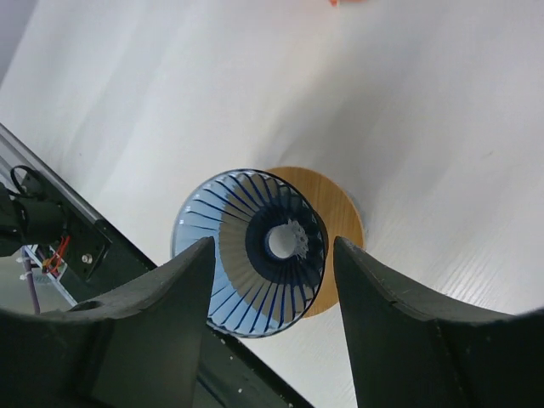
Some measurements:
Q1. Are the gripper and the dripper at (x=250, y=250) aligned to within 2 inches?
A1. No

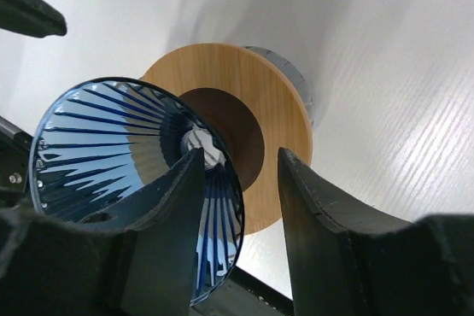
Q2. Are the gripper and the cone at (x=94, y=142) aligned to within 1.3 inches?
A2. No

